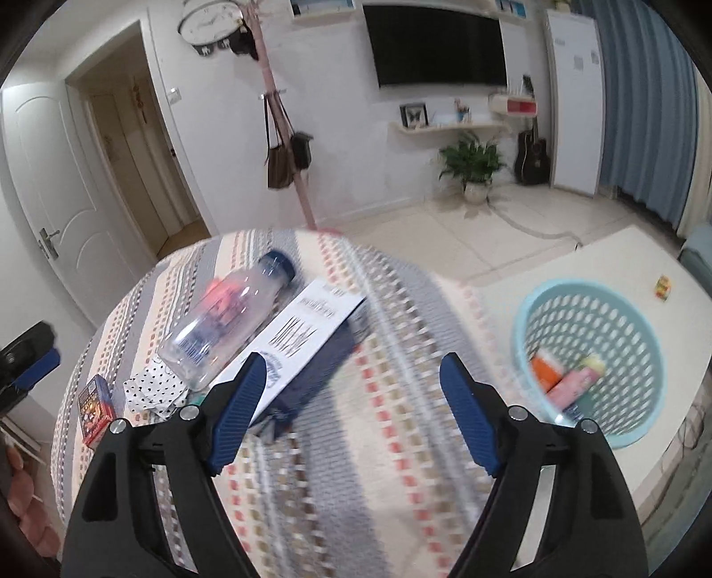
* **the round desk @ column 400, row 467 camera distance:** 0.147 m
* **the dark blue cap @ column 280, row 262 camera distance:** 0.265 m
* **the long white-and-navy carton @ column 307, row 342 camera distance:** 0.190 m
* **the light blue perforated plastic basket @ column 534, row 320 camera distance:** 0.341 m
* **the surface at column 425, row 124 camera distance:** 1.600 m
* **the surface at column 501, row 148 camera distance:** 1.831 m
